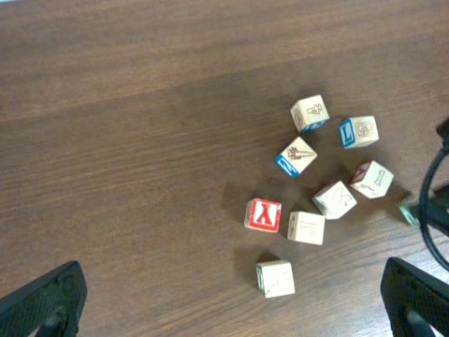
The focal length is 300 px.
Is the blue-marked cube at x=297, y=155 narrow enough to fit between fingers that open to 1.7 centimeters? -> no
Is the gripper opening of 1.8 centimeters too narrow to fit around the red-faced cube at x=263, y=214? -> yes
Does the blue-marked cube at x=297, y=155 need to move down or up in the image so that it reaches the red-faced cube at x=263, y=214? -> down
